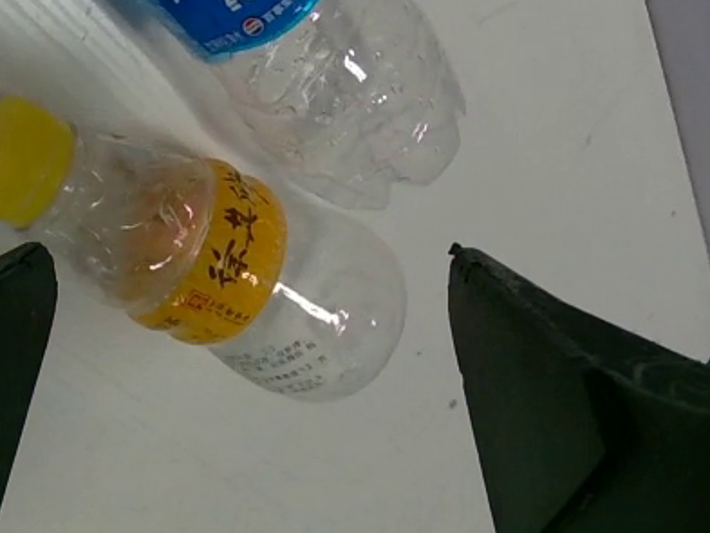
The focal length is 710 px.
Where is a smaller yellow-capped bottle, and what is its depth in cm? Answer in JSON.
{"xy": [199, 264], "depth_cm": 19.6}
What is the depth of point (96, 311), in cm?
24.6
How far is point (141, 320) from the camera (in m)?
0.208
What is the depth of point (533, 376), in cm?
9.9
